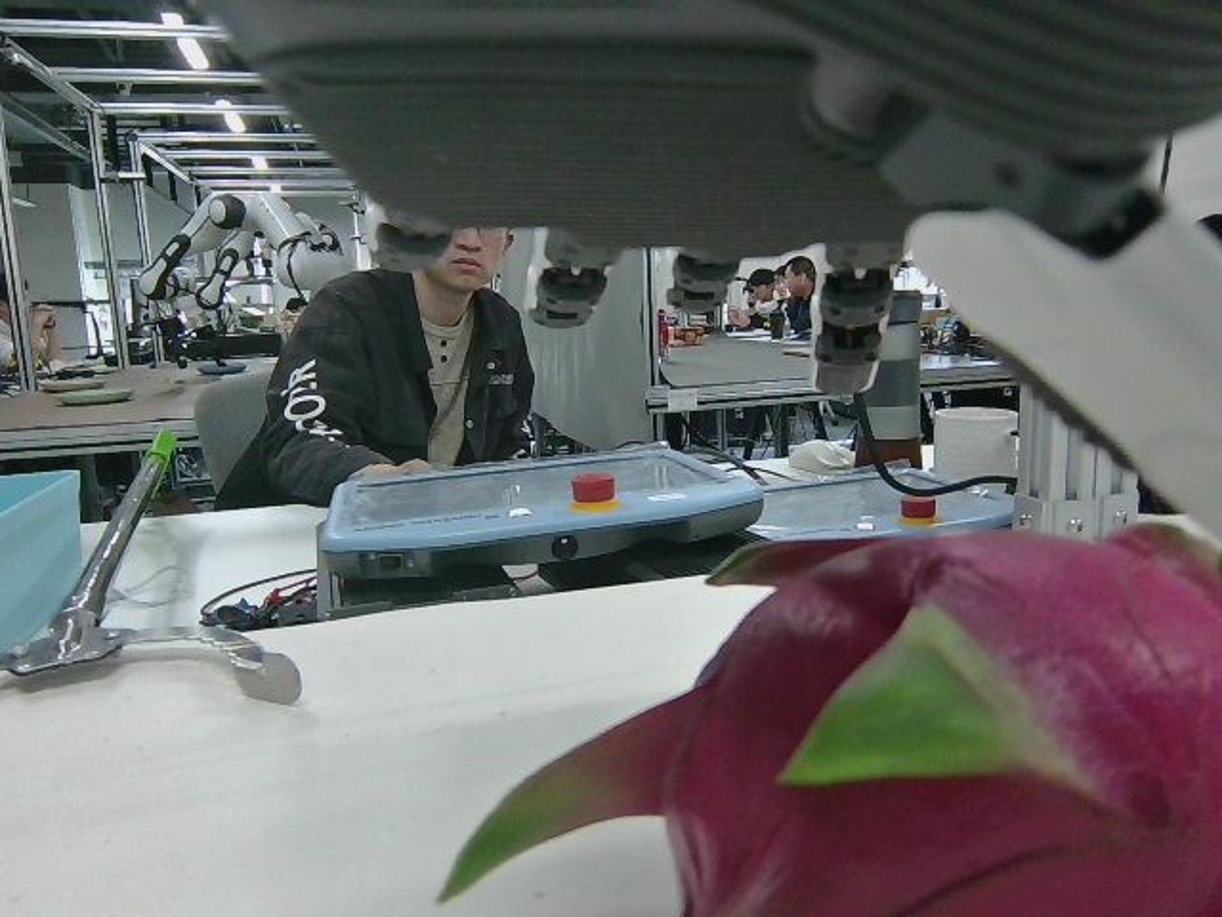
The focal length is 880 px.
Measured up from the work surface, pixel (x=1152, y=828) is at 3.3 inches.
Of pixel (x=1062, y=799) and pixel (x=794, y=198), pixel (x=1062, y=799) is lower.
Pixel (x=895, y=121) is 6.8 inches above the work surface.
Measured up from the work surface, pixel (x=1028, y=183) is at 6.6 inches.
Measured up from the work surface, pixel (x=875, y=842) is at 3.3 inches.
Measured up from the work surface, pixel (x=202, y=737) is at 0.0 inches.
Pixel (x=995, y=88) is 6.9 inches above the work surface.
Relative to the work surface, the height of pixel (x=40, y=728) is 0.0 inches.
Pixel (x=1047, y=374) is 5.9 inches above the work surface.
